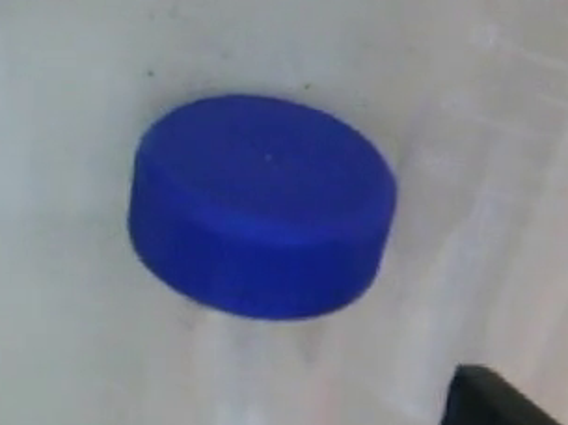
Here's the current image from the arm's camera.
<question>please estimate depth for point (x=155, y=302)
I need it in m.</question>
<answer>0.148</answer>
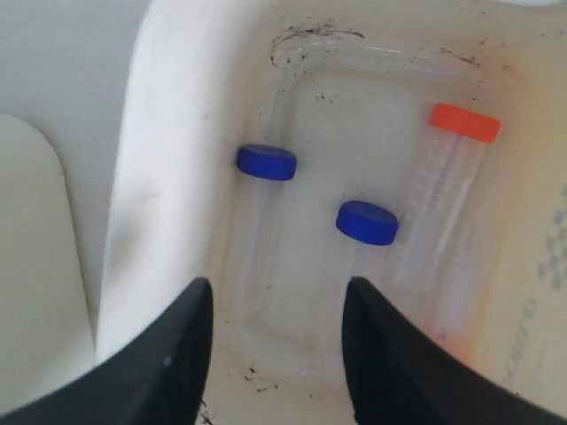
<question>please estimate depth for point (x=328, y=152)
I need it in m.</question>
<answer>0.267</answer>
